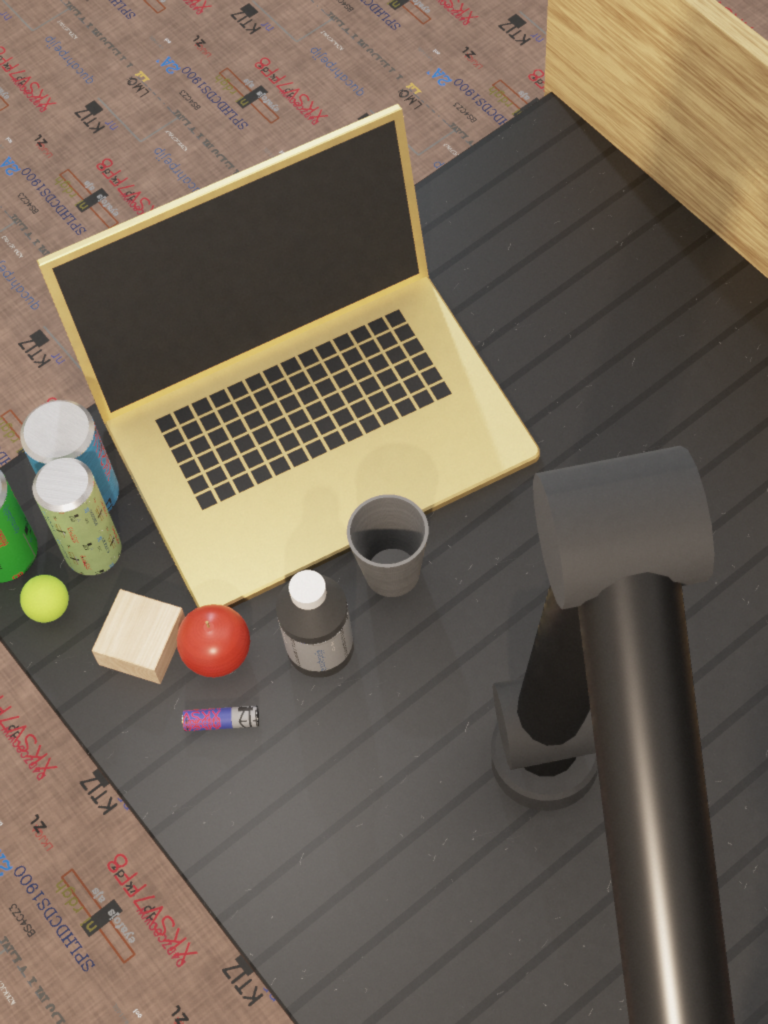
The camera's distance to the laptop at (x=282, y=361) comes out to 5.5 feet.
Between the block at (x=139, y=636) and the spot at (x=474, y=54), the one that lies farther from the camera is the spot at (x=474, y=54).
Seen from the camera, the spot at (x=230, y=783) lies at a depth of 4.9 feet.
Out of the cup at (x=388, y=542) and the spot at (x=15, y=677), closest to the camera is the cup at (x=388, y=542).
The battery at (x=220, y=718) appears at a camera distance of 4.9 feet.
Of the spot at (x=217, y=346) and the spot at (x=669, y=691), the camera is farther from the spot at (x=217, y=346).
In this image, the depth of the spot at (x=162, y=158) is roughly 9.6 feet.
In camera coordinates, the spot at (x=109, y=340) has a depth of 5.2 feet.
